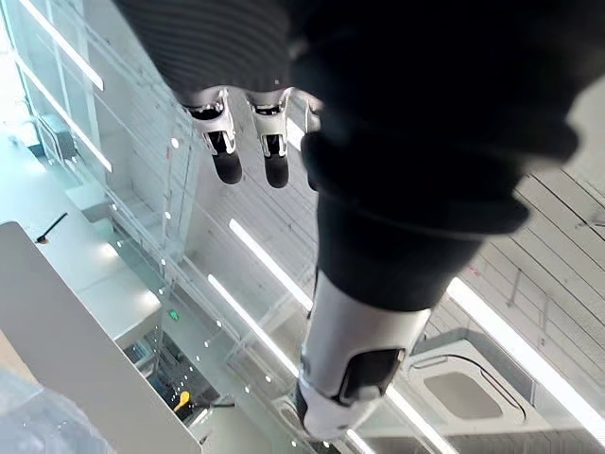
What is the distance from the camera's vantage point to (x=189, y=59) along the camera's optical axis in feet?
0.19

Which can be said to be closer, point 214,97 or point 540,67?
point 540,67

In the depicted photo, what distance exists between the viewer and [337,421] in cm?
9.1

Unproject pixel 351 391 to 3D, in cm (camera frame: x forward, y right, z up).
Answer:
(7.4, 1.0, -4.0)

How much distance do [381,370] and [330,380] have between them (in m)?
0.02

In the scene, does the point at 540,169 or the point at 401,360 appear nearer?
the point at 540,169

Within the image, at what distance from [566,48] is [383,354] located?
0.197 feet

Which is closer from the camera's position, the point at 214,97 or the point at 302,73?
the point at 302,73

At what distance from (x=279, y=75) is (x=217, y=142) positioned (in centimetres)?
8.9

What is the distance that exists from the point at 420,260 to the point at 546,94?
30mm

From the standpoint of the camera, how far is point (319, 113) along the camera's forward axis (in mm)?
49

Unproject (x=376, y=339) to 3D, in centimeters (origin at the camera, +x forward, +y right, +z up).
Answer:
(6.2, 1.4, -2.2)

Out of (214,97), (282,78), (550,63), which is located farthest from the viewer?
(214,97)

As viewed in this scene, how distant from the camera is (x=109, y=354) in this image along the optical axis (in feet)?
3.06

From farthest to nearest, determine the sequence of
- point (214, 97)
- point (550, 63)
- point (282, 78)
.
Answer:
point (214, 97) > point (282, 78) > point (550, 63)

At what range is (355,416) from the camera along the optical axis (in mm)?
87

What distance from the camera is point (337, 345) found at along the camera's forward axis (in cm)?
6.6

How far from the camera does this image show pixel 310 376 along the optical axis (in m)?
0.08

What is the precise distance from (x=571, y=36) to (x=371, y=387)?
0.07 metres

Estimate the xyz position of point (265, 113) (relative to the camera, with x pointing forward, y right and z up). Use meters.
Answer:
(0.122, -0.020, 0.051)

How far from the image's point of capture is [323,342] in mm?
68

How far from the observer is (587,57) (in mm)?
37
